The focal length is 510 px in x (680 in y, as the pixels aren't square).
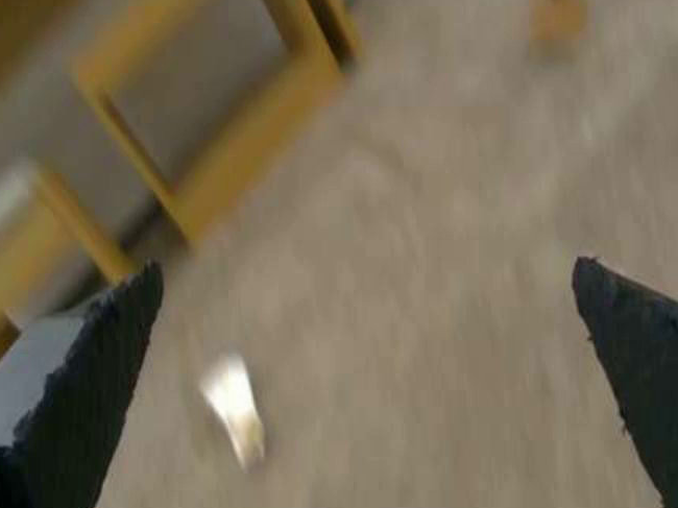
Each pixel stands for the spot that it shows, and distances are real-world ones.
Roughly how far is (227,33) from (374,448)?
148.9 cm

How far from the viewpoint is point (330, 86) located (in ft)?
5.08

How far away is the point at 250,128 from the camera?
1.50 meters

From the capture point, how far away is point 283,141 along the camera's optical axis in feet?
5.03

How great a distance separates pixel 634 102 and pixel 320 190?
2.211 feet

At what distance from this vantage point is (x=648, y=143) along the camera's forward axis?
2.348 ft

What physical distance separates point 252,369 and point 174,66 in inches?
45.74

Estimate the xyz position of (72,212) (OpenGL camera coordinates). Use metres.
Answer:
(-0.690, 0.081, -1.308)

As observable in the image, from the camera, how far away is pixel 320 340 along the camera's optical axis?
0.89 metres

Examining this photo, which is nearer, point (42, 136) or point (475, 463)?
point (475, 463)

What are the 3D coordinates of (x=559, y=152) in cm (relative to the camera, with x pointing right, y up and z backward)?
(34.7, 11.9, -80.9)

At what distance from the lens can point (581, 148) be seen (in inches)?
30.98

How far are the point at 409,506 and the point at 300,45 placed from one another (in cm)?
128.4

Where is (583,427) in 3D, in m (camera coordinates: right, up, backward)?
(0.260, -0.138, -0.538)

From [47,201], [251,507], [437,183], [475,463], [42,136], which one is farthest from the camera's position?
[42,136]

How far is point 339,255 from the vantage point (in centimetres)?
101.5

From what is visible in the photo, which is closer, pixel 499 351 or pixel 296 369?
pixel 499 351

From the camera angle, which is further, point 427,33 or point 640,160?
point 427,33

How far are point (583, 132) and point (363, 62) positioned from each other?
0.87 metres

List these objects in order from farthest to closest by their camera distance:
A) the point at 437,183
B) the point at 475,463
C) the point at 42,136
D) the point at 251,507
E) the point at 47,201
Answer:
the point at 42,136, the point at 47,201, the point at 437,183, the point at 251,507, the point at 475,463

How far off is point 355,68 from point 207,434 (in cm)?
98.6

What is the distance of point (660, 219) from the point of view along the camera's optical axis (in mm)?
631

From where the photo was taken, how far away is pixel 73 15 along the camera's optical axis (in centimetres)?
164.0
